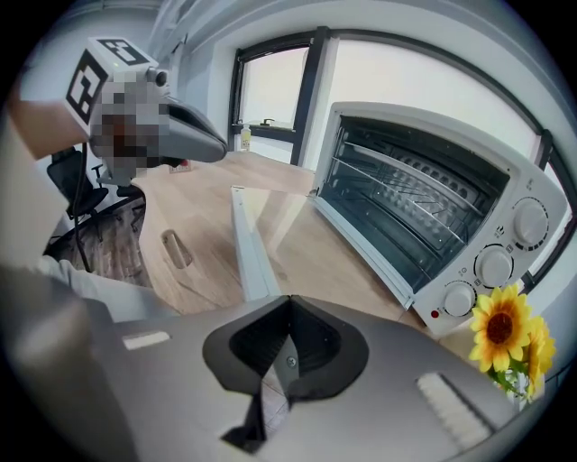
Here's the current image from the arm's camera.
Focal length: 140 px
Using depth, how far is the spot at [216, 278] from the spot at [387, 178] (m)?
Close to 0.541 metres.
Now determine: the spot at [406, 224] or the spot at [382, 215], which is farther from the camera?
The spot at [382, 215], it's more distant.
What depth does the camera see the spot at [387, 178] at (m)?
0.386 metres or so.
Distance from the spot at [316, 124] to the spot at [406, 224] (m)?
About 0.949 metres.
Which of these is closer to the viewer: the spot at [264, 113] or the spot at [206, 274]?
It's the spot at [206, 274].
